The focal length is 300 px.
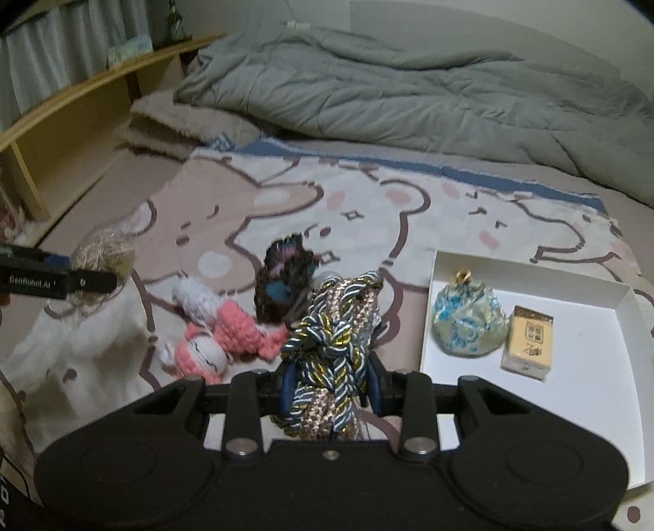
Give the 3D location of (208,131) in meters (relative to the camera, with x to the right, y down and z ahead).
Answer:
(-0.321, -0.388, 0.661)

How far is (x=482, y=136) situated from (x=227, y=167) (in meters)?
0.607

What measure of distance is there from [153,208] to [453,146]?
0.690 meters

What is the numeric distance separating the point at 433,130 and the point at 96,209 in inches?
33.93

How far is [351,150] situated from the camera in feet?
2.227

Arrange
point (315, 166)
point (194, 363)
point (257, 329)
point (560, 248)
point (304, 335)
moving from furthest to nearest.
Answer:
point (315, 166), point (560, 248), point (257, 329), point (194, 363), point (304, 335)

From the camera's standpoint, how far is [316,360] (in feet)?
0.398

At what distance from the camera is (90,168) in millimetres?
697

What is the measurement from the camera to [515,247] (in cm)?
41.4

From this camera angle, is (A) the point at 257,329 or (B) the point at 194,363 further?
(A) the point at 257,329

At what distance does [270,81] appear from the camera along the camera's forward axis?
2.102 feet

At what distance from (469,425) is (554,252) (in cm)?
47.1

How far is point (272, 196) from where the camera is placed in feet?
1.738

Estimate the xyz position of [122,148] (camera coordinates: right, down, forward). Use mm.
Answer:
(-705, -450, 757)

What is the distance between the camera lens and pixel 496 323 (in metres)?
0.296

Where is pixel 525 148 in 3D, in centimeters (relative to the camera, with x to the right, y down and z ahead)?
(48.7, -34.4, 60.6)

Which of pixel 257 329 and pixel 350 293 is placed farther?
pixel 257 329

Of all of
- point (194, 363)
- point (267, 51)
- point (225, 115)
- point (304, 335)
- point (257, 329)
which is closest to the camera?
point (304, 335)

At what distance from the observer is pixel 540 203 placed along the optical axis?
47.6cm

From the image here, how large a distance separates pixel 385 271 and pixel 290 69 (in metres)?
0.676

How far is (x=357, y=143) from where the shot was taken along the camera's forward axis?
0.704m

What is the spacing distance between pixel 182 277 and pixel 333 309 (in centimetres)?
35.3

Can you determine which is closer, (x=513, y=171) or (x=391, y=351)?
(x=391, y=351)
